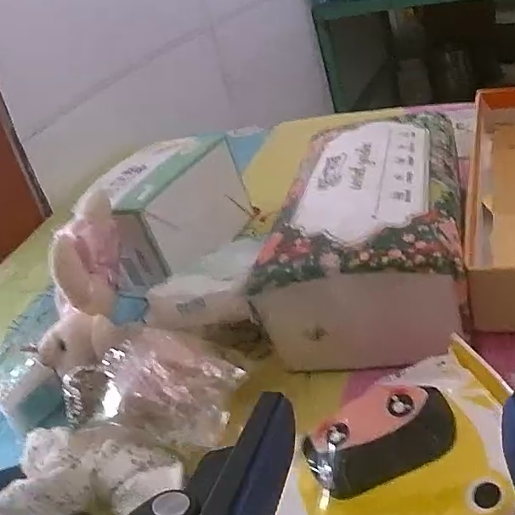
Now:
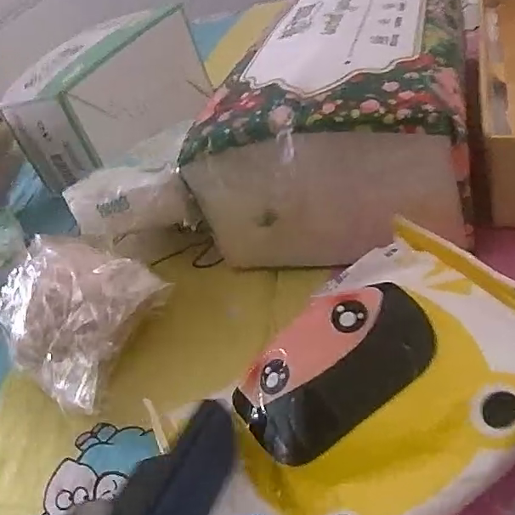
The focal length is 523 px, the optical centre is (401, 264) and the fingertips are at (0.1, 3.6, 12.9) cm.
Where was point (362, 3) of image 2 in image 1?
[379, 157]
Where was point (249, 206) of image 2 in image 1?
[303, 324]
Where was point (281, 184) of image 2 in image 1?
[329, 310]
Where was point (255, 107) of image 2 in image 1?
[308, 252]
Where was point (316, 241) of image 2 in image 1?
[353, 351]
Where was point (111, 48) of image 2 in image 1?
[174, 172]
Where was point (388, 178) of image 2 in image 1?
[408, 305]
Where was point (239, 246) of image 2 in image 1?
[294, 353]
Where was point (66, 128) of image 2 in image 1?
[140, 238]
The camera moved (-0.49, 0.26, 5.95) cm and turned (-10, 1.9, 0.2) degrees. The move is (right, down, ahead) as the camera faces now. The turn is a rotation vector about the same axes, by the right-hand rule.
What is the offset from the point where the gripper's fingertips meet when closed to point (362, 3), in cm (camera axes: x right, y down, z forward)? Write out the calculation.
Same point in image 1: (379, 157)
Lens distortion: too large to triangulate
Estimated depth ≈ 18.0 cm
Right of the camera ≈ -1.5 cm
Down from the camera ≈ -9.9 cm
From the fingertips = (right, down, depth) − fingertips = (-1.5, -9.9, 18.0) − (0.1, 3.6, 12.9) = (-1.6, -13.5, 5.1) cm
Between the fingers? no
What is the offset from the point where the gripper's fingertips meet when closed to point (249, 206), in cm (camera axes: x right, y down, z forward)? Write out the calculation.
Same point in image 1: (303, 324)
Lens distortion: too large to triangulate
Estimated depth ≈ 14.5 cm
Right of the camera ≈ -4.4 cm
Down from the camera ≈ -1.7 cm
From the fingertips = (right, down, depth) − fingertips = (-4.4, -1.7, 14.5) − (0.1, 3.6, 12.9) = (-4.5, -5.3, 1.6) cm
Between the fingers? no
